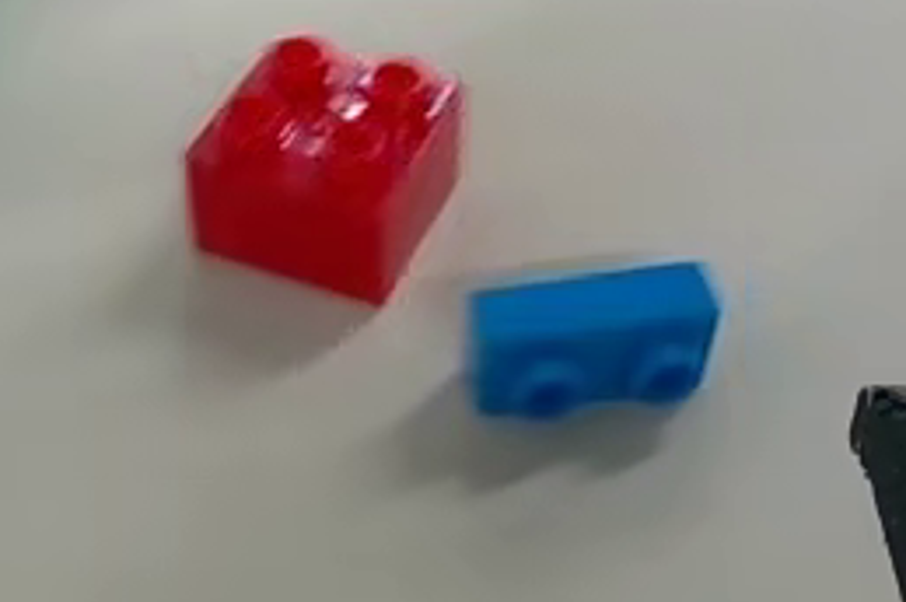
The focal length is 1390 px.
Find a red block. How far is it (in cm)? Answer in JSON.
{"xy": [323, 166], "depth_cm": 19.5}
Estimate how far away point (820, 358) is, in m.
0.189
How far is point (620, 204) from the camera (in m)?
0.215
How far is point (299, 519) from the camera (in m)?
0.179
